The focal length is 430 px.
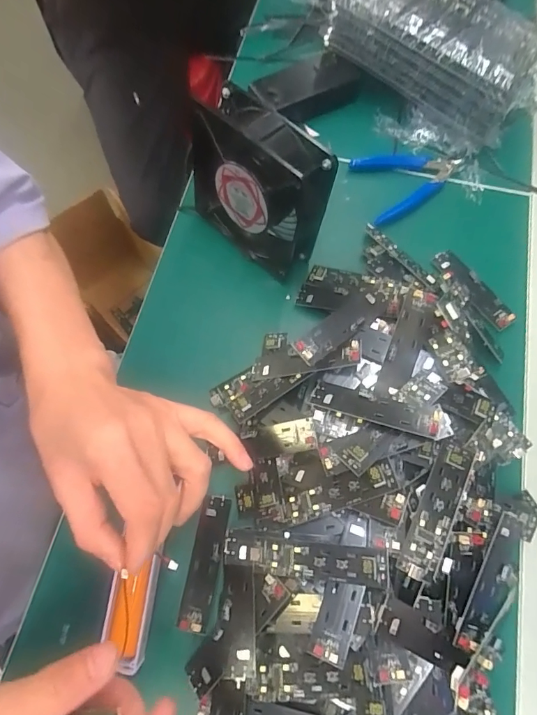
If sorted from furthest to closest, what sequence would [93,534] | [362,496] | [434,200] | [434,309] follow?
[434,200], [434,309], [362,496], [93,534]

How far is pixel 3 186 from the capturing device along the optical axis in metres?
0.323

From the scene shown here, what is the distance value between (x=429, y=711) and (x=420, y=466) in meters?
0.151

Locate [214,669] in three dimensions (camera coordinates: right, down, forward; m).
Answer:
(-0.037, 0.211, 0.291)

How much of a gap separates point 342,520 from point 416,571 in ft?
0.190

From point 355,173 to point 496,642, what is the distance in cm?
42.9

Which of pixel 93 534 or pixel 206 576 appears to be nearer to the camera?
pixel 93 534

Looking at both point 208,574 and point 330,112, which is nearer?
point 208,574

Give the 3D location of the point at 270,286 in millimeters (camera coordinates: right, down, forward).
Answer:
(2, -66, 405)

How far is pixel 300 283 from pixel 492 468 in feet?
0.729

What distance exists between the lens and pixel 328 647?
0.880ft

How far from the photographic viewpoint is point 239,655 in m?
0.282

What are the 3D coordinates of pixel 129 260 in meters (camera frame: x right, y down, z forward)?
(-0.387, -0.268, 1.198)

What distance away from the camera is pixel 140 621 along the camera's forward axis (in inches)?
11.19

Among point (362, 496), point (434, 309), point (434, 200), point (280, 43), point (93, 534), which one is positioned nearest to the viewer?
point (93, 534)

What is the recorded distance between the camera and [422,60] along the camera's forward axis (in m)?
0.421

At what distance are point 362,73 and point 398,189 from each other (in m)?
0.139

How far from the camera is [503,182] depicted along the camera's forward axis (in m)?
0.452

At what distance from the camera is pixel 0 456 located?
318 millimetres

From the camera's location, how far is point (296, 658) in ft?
0.947

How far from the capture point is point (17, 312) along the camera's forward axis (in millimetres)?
305

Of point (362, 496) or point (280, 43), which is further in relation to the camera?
point (280, 43)

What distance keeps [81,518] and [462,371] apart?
0.271 metres
